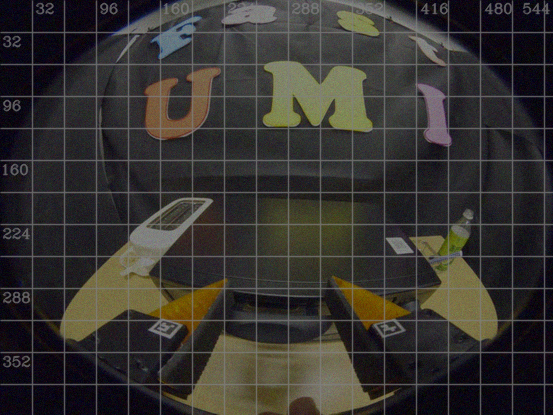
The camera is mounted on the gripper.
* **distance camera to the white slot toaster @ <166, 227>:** 0.295 metres
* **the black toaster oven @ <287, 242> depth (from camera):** 0.210 metres
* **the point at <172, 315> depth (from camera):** 0.078 metres
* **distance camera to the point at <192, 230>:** 0.233 metres
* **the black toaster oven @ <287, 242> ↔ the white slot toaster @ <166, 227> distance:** 0.225 metres
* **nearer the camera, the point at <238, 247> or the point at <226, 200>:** The point at <238, 247>
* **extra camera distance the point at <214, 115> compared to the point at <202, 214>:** 0.229 metres
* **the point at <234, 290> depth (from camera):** 0.143 metres
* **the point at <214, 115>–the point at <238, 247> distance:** 0.511 metres
